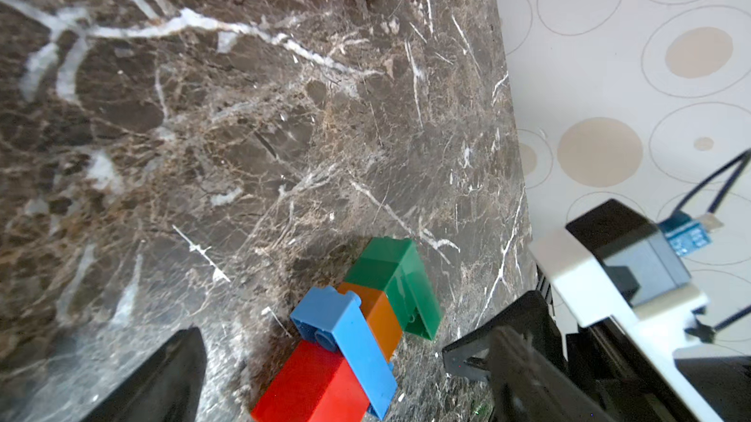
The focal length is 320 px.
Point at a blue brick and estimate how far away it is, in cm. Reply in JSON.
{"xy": [329, 320], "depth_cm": 15.2}
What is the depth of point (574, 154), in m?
0.523
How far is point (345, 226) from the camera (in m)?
0.203
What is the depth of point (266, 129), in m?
0.165
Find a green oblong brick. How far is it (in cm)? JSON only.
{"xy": [386, 268], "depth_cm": 18.9}
